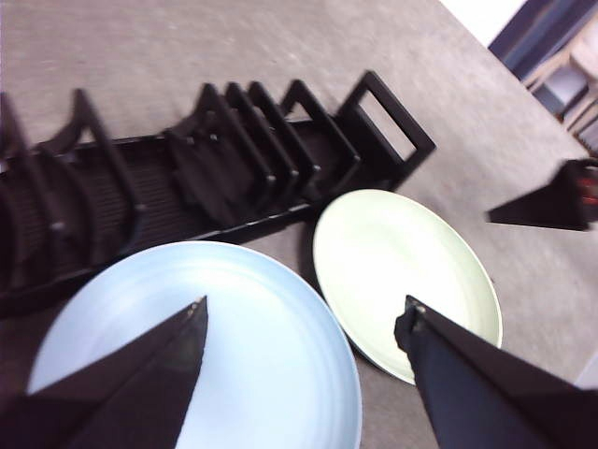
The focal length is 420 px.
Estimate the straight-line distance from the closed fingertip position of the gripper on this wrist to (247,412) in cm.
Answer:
18.2

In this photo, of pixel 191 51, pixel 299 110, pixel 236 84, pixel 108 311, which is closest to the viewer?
pixel 108 311

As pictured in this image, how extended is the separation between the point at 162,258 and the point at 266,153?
11.2 centimetres

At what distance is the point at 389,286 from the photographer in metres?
0.398

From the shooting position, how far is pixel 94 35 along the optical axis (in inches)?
16.86

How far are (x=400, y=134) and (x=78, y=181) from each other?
0.400m

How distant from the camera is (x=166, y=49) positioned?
0.463 m

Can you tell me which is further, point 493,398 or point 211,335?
point 211,335

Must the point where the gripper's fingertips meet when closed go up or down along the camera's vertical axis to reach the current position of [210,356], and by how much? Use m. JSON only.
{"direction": "down", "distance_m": 0.064}

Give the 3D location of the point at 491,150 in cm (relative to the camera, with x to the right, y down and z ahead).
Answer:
(28.1, -11.4, 64.5)

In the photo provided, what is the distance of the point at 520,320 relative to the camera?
0.452m

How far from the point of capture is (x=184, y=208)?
0.348 m

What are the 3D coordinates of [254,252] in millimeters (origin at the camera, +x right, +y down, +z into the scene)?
(-40, 21, 328)

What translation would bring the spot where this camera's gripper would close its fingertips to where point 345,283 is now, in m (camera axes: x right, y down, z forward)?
(0.035, 0.026, 0.245)

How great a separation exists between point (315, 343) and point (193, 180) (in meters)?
0.165

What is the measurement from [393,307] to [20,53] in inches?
15.88

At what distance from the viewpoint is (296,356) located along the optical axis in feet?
1.032

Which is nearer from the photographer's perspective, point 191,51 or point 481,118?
point 191,51

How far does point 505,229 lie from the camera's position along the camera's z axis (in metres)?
0.538

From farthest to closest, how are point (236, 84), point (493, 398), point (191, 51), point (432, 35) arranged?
point (432, 35) → point (191, 51) → point (236, 84) → point (493, 398)

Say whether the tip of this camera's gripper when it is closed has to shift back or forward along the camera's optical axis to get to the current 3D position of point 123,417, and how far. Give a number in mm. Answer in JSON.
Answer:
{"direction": "back", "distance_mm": 50}

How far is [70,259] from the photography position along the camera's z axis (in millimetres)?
271

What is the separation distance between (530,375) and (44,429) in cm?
8.5

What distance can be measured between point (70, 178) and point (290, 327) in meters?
0.189

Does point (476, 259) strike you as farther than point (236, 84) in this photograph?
Yes

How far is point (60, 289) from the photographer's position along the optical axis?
26.4 centimetres

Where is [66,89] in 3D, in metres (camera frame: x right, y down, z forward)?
(-0.211, -0.120, 0.375)
